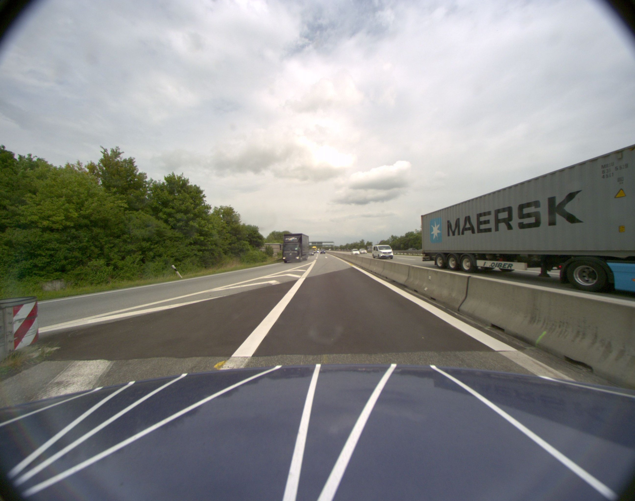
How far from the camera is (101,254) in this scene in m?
14.4

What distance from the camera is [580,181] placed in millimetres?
7051

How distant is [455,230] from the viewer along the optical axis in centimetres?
1295

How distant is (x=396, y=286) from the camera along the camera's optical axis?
9119mm

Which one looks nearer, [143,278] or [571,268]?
[571,268]

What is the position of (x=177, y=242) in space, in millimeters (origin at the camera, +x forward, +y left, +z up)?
(19987, 12623, 922)

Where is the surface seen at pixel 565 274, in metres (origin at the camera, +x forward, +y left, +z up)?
(7.29, -8.06, -0.70)

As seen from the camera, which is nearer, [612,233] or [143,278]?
[612,233]

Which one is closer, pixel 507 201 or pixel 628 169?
pixel 628 169

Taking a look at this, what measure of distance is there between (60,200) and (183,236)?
788 centimetres

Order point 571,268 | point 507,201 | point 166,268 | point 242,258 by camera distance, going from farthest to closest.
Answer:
point 242,258 → point 166,268 → point 507,201 → point 571,268

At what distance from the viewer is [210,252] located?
23418mm

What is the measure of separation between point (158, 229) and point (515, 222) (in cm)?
2212

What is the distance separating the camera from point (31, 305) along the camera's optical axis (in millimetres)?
8773

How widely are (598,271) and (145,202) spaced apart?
86.1ft

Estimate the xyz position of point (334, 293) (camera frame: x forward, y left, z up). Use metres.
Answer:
(8.26, -0.58, -1.50)

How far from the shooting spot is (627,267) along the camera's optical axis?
5783mm

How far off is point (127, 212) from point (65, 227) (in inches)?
179

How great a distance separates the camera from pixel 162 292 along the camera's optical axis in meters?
10.4

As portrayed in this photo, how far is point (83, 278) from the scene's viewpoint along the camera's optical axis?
1300cm

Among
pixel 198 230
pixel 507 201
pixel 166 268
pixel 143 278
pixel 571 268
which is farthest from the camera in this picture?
pixel 198 230

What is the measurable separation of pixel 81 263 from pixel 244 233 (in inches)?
730

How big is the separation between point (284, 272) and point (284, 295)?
8.73 meters
